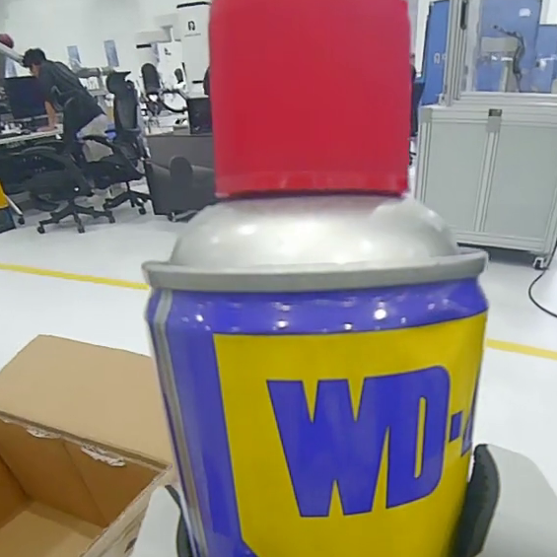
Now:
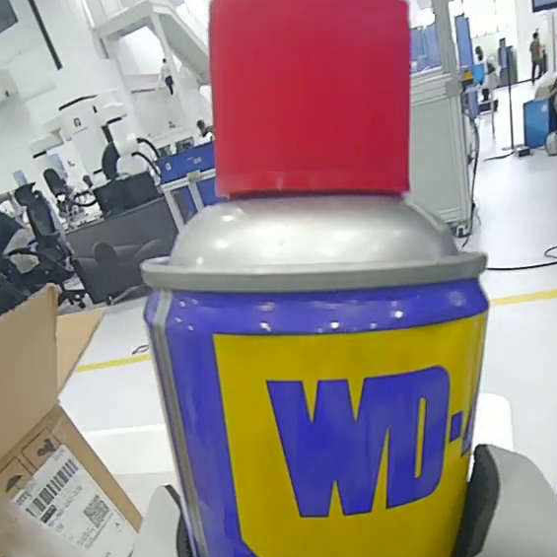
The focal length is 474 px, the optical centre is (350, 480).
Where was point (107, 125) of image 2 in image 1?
hidden
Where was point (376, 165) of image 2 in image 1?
on the gripper
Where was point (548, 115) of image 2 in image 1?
out of view
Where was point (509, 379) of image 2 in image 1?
[540, 440]
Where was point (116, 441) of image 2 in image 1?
hidden
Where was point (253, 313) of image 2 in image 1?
moved
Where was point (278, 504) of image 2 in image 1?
moved
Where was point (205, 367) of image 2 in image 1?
on the gripper
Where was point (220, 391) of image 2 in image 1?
on the gripper
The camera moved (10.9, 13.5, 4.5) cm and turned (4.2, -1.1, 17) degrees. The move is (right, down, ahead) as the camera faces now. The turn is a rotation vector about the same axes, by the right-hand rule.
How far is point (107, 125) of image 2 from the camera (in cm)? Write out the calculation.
Match in image 1: hidden, so can't triangulate
Estimated depth ~ 361.8 cm
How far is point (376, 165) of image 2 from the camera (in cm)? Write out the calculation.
Match in image 1: it moves with the camera, so can't triangulate
Estimated depth ~ 7.4 cm
